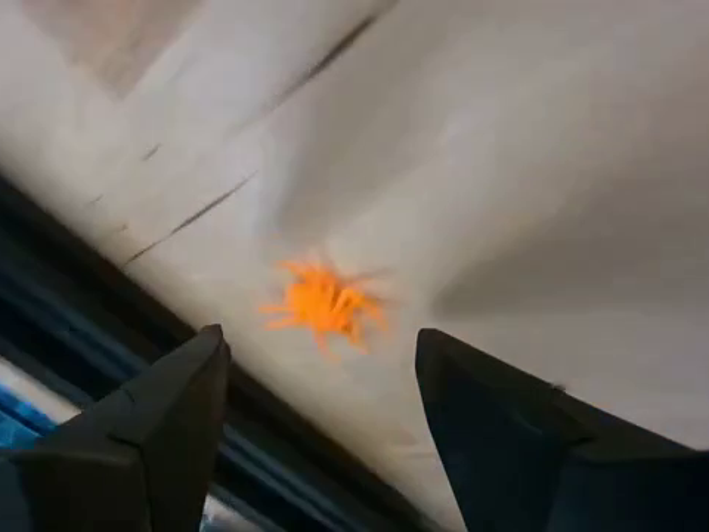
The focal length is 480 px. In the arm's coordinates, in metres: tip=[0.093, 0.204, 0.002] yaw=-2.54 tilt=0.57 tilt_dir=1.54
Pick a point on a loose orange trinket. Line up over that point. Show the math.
Loose orange trinket: pixel (324, 302)
Spot straight below the gripper: (341, 322)
Error right in the image ≈ -0.005 m
Error up in the image ≈ 0.006 m
Image right, in the arm's axes = (cos(yaw), sin(yaw)) = (cos(-2.54), sin(-2.54)) = (-0.824, -0.566)
Image up, in the arm's axes = (-sin(yaw), cos(yaw)) = (0.566, -0.824)
Move = error right * image right + error up * image up = -0.005 * (-0.824, -0.566) + 0.006 * (0.566, -0.824) = (0.008, -0.002) m
New position = tip + move = (0.093, 0.204) + (0.008, -0.002) = (0.101, 0.202) m
Distance to move = sqrt(0.008^2 + (-0.002)^2) = 0.008 m
Already lined up (within 0.02 m)? 0.008 < 0.02, so yes
